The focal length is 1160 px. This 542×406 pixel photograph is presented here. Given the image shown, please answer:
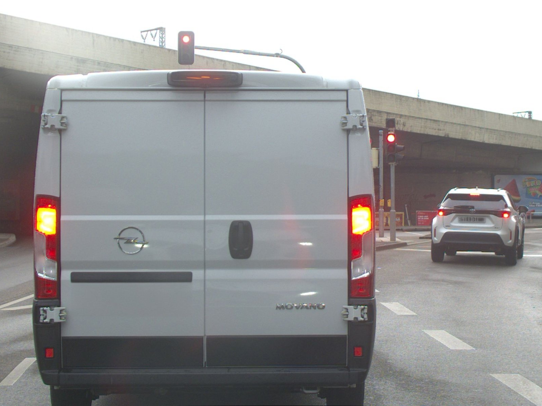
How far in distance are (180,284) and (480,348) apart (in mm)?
5540

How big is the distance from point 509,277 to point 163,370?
1434 centimetres

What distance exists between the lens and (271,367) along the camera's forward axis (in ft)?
22.0

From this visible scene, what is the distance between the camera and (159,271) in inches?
266

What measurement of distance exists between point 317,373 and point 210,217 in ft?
3.62

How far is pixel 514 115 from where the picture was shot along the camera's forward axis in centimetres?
6515

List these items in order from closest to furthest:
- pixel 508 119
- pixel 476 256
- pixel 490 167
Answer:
pixel 476 256
pixel 508 119
pixel 490 167

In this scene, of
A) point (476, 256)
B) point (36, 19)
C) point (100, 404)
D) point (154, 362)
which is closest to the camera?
point (154, 362)

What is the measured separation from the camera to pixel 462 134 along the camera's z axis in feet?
199

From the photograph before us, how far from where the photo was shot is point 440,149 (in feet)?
210

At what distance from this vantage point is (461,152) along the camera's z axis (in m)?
65.8

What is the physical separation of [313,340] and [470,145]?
60412 millimetres

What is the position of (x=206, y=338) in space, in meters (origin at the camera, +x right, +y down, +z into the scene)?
(-0.38, 0.78, 6.75)

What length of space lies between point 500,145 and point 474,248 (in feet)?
146

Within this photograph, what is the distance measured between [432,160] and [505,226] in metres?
44.4

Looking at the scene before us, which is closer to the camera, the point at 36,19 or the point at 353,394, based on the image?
the point at 353,394

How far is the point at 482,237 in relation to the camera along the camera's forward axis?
23.5m

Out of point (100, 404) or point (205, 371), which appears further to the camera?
point (100, 404)

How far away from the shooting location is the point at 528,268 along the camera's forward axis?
22900mm

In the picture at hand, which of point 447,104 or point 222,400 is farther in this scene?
point 447,104

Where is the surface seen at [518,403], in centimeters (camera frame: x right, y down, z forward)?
(181, 146, 848)

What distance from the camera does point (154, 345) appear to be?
262 inches

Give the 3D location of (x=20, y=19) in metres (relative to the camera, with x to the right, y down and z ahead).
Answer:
(-8.21, -6.00, 38.07)
